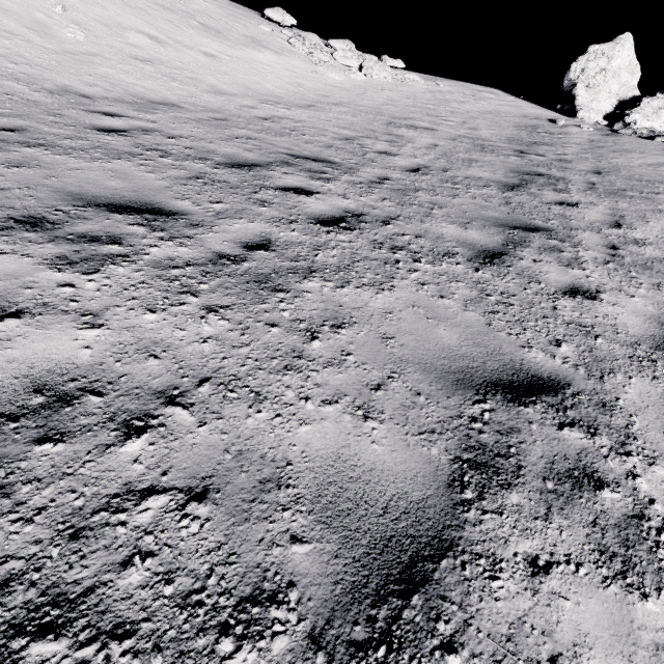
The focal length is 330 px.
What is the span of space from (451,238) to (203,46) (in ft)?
41.3

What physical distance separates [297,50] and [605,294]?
1694 cm

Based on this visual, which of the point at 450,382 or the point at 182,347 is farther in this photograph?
the point at 450,382

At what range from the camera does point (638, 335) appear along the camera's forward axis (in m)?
3.59

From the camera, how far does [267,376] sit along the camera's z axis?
2217 mm

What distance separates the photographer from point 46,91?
615 centimetres

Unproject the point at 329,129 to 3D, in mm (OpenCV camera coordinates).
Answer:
(-69, -5398, 8836)

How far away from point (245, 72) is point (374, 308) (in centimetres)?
1243

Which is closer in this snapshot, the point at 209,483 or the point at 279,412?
the point at 209,483

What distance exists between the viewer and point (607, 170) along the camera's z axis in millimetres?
9547

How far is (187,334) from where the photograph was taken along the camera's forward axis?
2383 mm

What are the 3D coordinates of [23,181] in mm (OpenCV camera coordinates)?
(-3250, -1590, 3496)

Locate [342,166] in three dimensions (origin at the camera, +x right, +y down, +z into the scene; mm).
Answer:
(218, -3314, 6648)

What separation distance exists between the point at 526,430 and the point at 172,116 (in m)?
8.31

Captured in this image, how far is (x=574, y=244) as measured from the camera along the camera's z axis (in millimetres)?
5348

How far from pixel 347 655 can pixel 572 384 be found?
8.39ft

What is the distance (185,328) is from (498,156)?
10.4 m

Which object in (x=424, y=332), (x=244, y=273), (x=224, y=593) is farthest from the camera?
(x=244, y=273)

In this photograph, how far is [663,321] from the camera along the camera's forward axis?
3914 mm

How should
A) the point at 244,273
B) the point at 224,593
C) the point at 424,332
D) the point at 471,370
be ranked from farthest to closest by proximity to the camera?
the point at 244,273
the point at 424,332
the point at 471,370
the point at 224,593

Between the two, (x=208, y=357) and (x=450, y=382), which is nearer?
(x=208, y=357)

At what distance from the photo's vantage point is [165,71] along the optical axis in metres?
9.21

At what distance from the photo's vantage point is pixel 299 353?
8.01 feet
